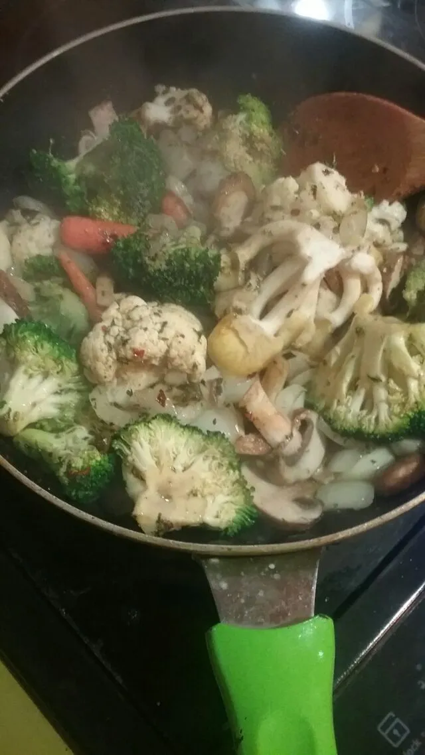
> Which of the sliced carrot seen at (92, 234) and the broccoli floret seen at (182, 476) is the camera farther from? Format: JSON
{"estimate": "sliced carrot"}
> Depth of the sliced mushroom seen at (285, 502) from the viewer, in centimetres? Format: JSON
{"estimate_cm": 42.0}
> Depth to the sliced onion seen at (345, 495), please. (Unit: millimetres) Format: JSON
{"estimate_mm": 421}
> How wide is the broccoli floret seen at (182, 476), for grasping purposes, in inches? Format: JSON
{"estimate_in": 2.6}
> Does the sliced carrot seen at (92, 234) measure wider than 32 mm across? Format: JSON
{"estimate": false}
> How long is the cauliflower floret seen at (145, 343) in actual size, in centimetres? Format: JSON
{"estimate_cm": 5.4}
